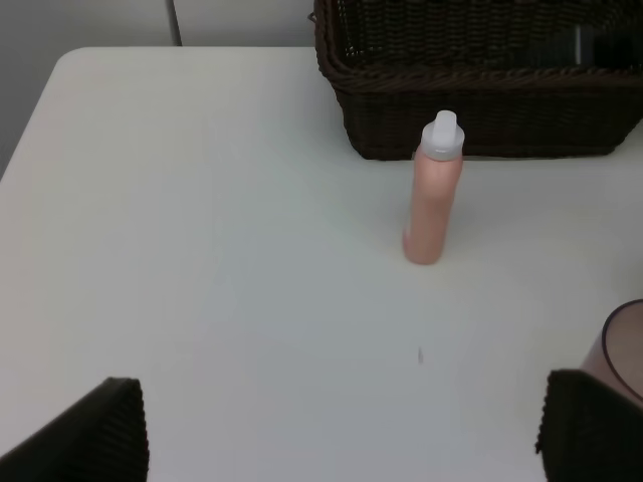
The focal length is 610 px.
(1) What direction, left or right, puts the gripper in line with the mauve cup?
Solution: right
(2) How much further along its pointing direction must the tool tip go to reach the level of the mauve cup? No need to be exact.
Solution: 0.15 metres
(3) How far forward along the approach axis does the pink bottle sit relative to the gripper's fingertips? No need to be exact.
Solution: 0.28 metres
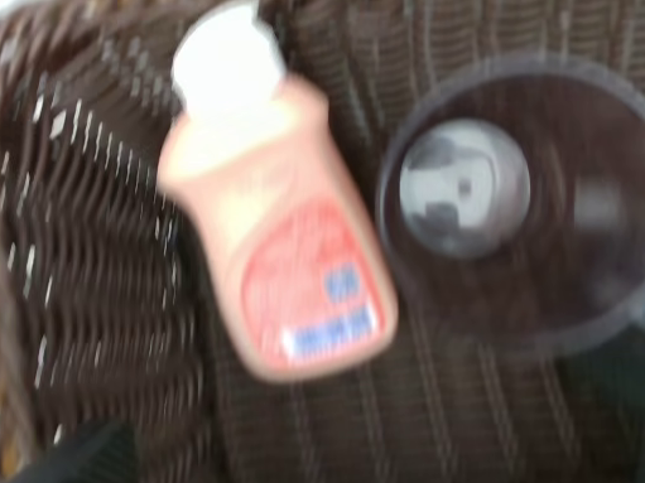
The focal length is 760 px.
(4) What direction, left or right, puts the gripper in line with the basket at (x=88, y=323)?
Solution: left
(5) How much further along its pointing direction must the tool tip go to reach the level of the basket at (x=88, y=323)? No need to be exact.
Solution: 0.09 metres
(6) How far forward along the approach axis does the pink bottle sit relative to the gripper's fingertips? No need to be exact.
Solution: 0.09 metres
